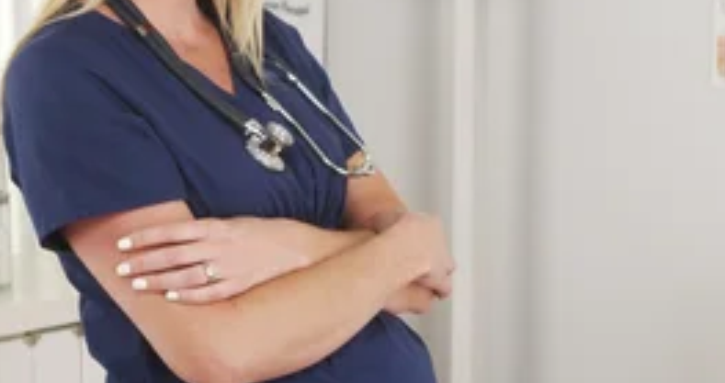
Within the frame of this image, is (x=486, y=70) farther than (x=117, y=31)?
Yes

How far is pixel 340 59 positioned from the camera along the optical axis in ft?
14.0

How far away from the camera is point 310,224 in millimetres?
2085

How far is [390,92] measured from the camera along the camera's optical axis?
436 centimetres

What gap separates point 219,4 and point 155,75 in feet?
0.65

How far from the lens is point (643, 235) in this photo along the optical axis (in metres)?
4.11

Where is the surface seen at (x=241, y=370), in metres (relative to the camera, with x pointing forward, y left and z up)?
(1.86, 0.12, -0.17)

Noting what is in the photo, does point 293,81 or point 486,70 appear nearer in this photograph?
point 293,81

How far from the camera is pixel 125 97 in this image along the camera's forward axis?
1878mm

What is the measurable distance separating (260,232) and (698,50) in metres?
2.17

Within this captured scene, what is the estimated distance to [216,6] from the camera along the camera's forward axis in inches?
82.4

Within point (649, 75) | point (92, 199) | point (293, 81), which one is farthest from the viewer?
point (649, 75)

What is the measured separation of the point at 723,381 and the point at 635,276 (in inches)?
12.3

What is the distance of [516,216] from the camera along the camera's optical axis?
4352mm

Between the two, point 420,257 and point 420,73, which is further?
point 420,73

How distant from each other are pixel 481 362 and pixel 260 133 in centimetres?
239

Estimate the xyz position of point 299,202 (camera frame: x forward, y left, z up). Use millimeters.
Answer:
(2058, 68, -12)

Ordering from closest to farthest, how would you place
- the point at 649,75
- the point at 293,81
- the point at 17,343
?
the point at 293,81, the point at 17,343, the point at 649,75

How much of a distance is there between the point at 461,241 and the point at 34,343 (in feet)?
3.62

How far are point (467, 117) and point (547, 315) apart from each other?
555mm

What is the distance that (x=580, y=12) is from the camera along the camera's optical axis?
13.7 ft

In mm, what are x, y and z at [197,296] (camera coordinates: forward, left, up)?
(1865, 160, -101)

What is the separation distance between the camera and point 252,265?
191cm
